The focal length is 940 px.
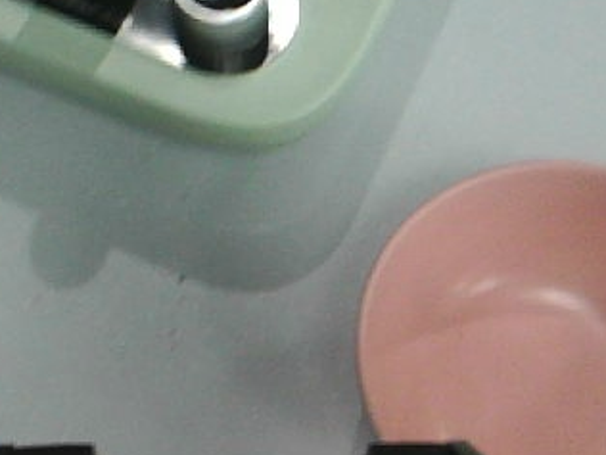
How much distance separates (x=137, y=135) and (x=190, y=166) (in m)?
0.026

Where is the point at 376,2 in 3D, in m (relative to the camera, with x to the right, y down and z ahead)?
(0.026, -0.079, 0.342)

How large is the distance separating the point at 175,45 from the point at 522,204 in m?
0.131

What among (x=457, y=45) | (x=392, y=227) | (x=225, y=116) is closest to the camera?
(x=225, y=116)

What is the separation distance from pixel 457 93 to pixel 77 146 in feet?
0.516

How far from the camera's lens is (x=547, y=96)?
0.402 m

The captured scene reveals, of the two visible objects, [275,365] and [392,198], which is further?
[392,198]

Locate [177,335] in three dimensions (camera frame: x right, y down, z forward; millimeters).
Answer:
(-48, 41, 355)

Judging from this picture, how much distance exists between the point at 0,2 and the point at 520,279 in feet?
0.693

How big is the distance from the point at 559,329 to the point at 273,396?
10.7 centimetres

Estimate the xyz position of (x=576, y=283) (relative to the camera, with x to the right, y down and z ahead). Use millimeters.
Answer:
(99, 20, 356)

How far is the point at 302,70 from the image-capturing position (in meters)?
0.331

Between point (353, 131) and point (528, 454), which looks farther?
point (353, 131)

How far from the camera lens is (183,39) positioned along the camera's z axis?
0.328 m

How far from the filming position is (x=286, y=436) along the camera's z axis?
1.132 feet

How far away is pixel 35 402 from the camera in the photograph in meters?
0.341

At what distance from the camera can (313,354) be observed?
0.357 metres

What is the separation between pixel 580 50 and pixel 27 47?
226mm

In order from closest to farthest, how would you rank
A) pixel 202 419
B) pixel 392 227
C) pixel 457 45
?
pixel 202 419, pixel 392 227, pixel 457 45

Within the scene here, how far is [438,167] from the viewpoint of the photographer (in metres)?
0.388

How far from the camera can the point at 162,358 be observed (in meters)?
0.351

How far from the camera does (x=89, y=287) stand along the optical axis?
1.174 feet

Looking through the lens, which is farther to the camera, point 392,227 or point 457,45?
point 457,45
